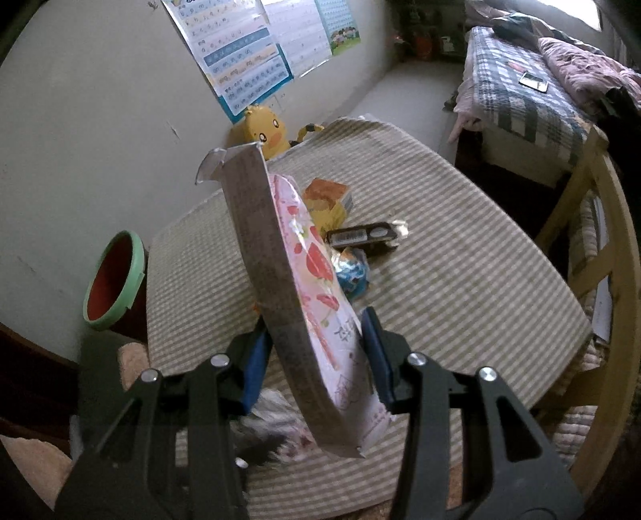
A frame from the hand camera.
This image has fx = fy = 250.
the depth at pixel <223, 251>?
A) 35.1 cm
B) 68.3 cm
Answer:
A) 35.1 cm
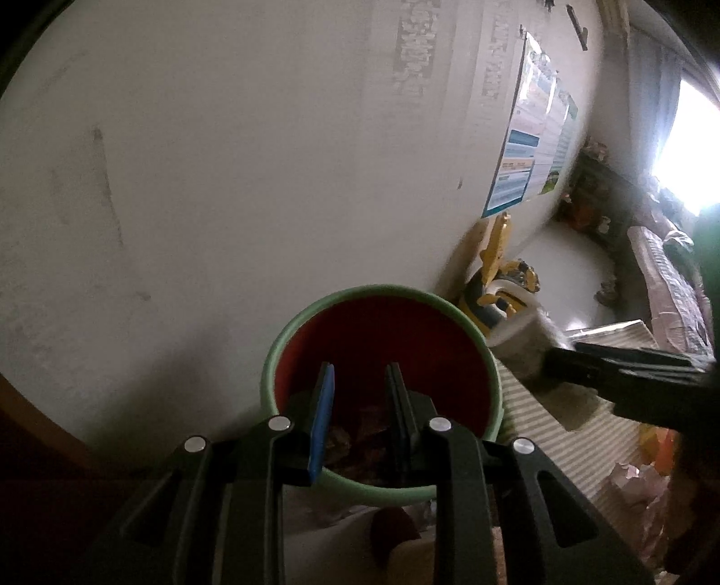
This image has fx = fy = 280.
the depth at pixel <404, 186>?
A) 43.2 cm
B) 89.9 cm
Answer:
A) 43.2 cm
